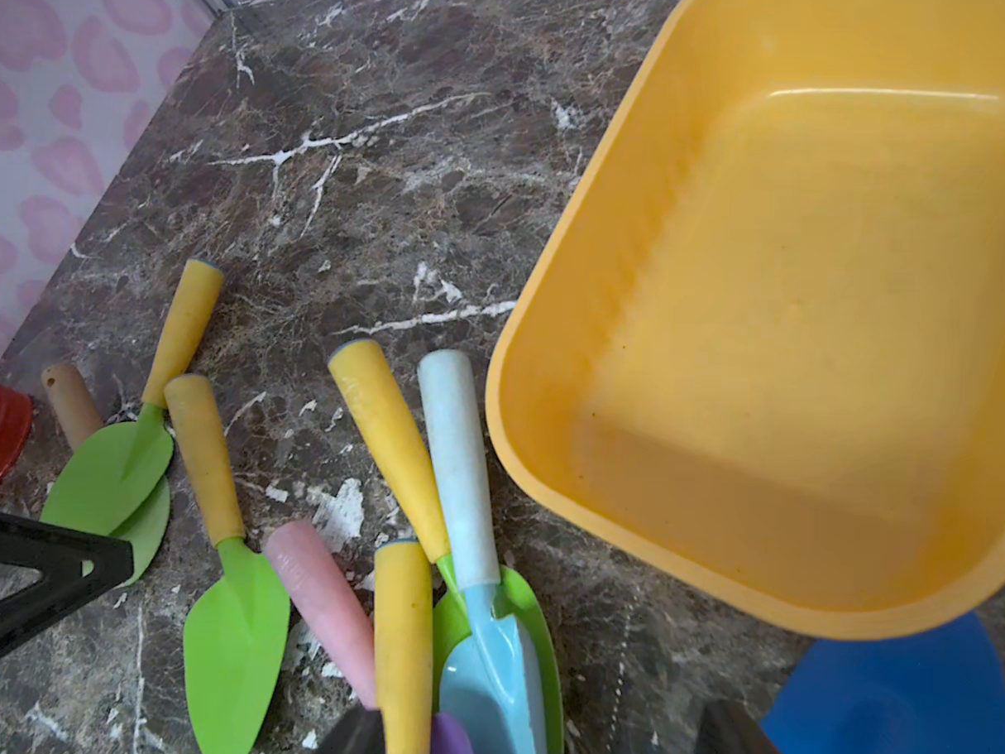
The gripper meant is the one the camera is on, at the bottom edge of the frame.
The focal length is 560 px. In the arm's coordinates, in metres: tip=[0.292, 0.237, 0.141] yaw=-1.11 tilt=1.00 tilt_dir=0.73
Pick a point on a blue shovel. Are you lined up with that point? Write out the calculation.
Blue shovel: pixel (489, 695)
Going straight down, the gripper lands at: (670, 740)
Error right in the picture ≈ -0.068 m
Error up in the picture ≈ 0.015 m
Picture right, in the arm's axes = (cos(yaw), sin(yaw)) = (cos(-1.11), sin(-1.11)) = (0.445, -0.896)
Picture up, in the arm's axes = (-sin(yaw), cos(yaw)) = (0.896, 0.445)
Move = error right * picture right + error up * picture up = -0.068 * (0.445, -0.896) + 0.015 * (0.896, 0.445) = (-0.017, 0.068) m
Goal = tip + move = (0.292, 0.237) + (-0.017, 0.068) = (0.275, 0.305) m
Distance to move = sqrt((-0.017)^2 + 0.068^2) = 0.070 m
Lined up (within 0.02 m)? 0.070 >= 0.02, so no
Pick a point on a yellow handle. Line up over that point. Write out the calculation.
Yellow handle: pixel (362, 371)
Going straight down, the gripper lands at: (670, 740)
Error right in the picture ≈ -0.110 m
Error up in the picture ≈ 0.136 m
Picture right, in the arm's axes = (cos(yaw), sin(yaw)) = (cos(-1.11), sin(-1.11)) = (0.445, -0.896)
Picture up, in the arm's axes = (-sin(yaw), cos(yaw)) = (0.896, 0.445)
Move = error right * picture right + error up * picture up = -0.110 * (0.445, -0.896) + 0.136 * (0.896, 0.445) = (0.073, 0.159) m
Goal = tip + move = (0.292, 0.237) + (0.073, 0.159) = (0.365, 0.396) m
Distance to move = sqrt(0.073^2 + 0.159^2) = 0.175 m
Lined up to begin with (within 0.02 m)? 0.175 >= 0.02, so no
